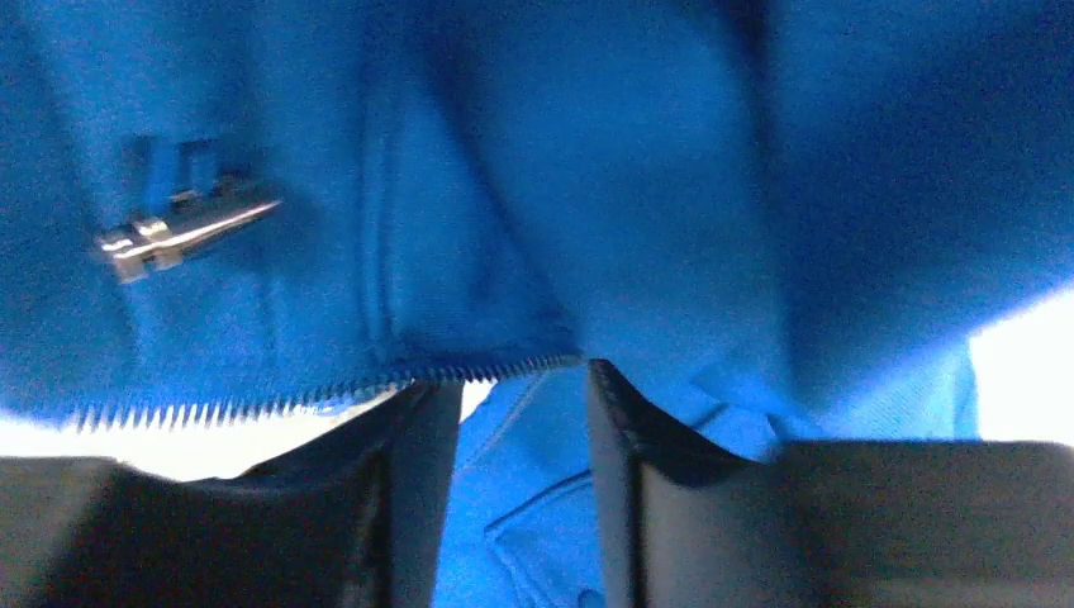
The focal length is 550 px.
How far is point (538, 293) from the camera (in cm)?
14.8
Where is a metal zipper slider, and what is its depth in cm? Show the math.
Pixel: (151, 243)
Edge pixels: (110, 264), (261, 187)
Apparent size = √((261 − 110)² + (264 − 187)²) = 169 px
True size ≈ 3.1 cm
Depth = focal length × true size ÷ apparent size = 550 × 3.1 ÷ 169 = 10.1 cm
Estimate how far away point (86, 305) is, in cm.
10.6
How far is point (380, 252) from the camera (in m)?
0.123
